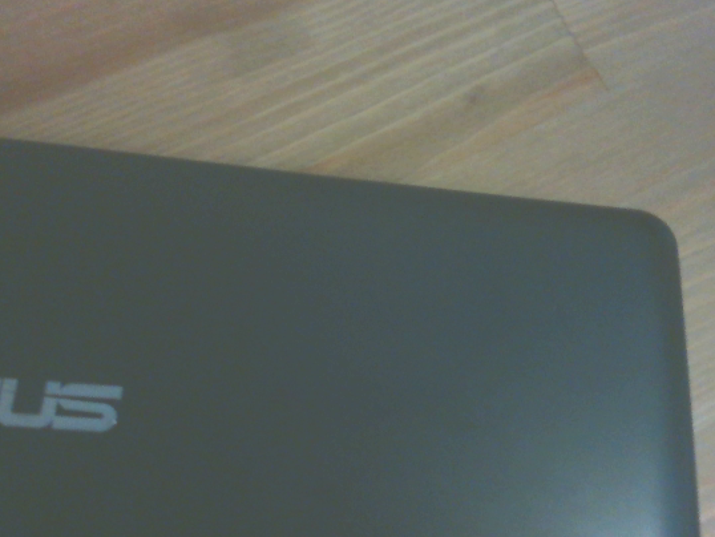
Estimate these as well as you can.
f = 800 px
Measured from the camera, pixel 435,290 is 19.0 cm away.
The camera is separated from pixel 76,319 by 17.6 cm.
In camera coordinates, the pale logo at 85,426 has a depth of 16.9 cm.
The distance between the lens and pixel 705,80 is 23.4 cm.
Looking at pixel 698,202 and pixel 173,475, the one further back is pixel 698,202.
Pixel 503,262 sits 19.5 cm from the camera.
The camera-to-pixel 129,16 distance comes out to 21.6 cm.
